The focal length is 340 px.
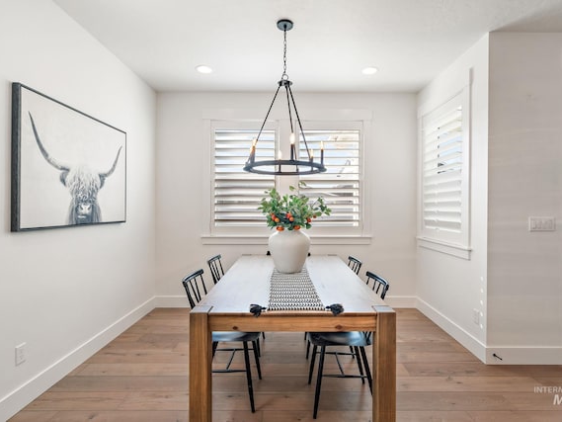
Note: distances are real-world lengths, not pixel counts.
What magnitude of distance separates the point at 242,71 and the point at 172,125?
1.24 metres

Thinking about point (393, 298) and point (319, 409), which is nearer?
point (319, 409)

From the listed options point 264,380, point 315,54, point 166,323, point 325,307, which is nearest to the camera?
point 325,307

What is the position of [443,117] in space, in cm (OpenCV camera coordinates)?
(170, -98, 350)

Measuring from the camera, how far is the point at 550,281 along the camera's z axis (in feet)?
8.88

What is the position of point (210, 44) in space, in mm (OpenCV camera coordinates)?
(-615, -1460, 3009)

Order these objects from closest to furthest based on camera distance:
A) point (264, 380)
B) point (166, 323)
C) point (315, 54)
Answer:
point (264, 380)
point (315, 54)
point (166, 323)

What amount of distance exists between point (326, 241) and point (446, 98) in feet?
6.76

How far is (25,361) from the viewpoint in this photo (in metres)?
2.19

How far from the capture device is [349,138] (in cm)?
423

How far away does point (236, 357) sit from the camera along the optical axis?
9.49ft

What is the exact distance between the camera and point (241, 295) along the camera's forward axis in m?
2.11

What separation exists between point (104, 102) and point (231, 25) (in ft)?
4.50

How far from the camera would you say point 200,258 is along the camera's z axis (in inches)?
168

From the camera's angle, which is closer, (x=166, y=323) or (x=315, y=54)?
(x=315, y=54)

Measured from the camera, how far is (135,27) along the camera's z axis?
8.98 ft

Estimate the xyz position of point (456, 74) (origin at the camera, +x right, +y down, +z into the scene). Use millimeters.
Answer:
(1701, -1318, 3247)

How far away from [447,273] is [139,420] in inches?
116

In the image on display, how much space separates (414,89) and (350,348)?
306 cm

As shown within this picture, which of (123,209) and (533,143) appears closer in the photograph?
(533,143)

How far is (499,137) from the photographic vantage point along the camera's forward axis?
2.74 meters

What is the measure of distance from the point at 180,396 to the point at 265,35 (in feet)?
9.17

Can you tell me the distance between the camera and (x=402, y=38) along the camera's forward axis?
2.85m
